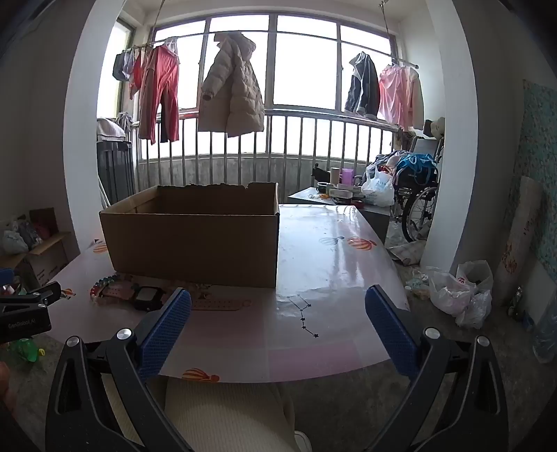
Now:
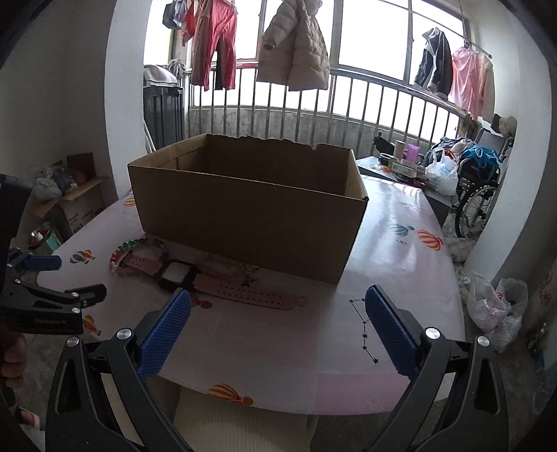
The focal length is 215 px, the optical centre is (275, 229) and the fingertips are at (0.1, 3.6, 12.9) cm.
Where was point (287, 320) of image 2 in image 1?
[237, 317]
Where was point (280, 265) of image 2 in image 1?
[227, 280]
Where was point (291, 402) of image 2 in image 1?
[250, 374]
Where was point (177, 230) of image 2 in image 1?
[143, 265]
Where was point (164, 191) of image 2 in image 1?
[131, 233]
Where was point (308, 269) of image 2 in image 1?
[250, 279]
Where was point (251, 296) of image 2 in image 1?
[207, 304]
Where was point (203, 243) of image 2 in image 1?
[165, 273]
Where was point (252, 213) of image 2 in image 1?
[199, 241]
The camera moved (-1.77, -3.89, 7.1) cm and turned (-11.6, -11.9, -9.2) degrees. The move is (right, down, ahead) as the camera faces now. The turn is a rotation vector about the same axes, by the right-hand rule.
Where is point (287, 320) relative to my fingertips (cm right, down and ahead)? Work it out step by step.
Same point in image 1: (237, 317)
Lens distortion: small
With the camera's turn undone = (237, 317) rotated by (11.6, 11.9, 9.2) degrees = (274, 265)
Parallax in y = 265 − 320 = -55 px
Pixels from centre = 265 − 229 = 36 px
Depth = (focal length × move down − pixels from centre × move ahead) ÷ parallax = (215 × (-3.89) − 36 × 7.1) ÷ (-55) = (-836.35 − 255.6) ÷ (-55) = -1091.95 ÷ (-55) = 19.9 cm
Right of the camera ≈ 1.1 cm
Down from the camera ≈ 9.0 cm
Offset = (right, down, depth) − fingertips = (1.1, 9.0, 19.9) − (0.1, 3.6, 12.9) = (1.0, 5.4, 7.0) cm
Between the fingers? no
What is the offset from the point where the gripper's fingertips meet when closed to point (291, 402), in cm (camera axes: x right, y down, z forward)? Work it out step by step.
Same point in image 1: (250, 374)
Lens distortion: too large to triangulate
Depth ≈ 13.1 cm
Right of the camera ≈ 1.3 cm
Down from the camera ≈ 13.9 cm
Offset = (right, down, depth) − fingertips = (1.3, 13.9, 13.1) − (0.1, 3.6, 12.9) = (1.2, 10.3, 0.2) cm
Between the fingers? no
